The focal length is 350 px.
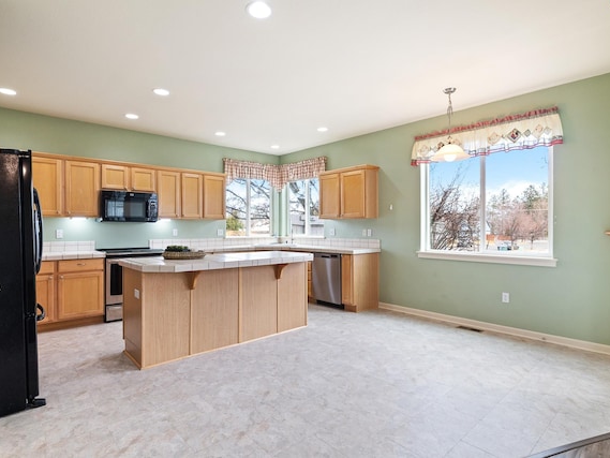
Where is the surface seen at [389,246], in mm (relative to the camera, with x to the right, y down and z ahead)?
(1268, 258, 5378)

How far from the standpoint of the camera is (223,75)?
11.3 ft

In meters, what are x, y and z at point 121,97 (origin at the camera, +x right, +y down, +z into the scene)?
(-2.11, -1.51, 3.97)

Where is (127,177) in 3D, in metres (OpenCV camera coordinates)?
(-2.56, -0.74, 4.97)

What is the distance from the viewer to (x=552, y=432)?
217 cm

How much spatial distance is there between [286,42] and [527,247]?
3.42 metres

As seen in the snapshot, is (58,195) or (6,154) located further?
(58,195)

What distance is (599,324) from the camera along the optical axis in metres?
3.59

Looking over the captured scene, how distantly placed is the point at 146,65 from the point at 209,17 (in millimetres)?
1057

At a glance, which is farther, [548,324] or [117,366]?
[548,324]

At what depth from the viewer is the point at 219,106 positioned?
4349 mm

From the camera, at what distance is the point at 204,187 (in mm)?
5813

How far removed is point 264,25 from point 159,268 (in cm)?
208

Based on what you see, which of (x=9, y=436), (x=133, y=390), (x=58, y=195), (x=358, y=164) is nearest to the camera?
(x=9, y=436)

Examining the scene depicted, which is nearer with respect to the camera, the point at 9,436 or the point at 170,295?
the point at 9,436

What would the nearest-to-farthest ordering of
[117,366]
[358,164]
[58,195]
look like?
1. [117,366]
2. [58,195]
3. [358,164]

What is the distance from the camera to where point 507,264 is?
4172 millimetres

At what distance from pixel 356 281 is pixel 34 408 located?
3.84 m

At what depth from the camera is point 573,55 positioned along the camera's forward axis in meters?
3.16

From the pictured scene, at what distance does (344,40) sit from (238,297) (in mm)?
2570

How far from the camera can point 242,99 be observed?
4113 mm

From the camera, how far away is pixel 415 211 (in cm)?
507

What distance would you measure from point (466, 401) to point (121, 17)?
12.0 ft
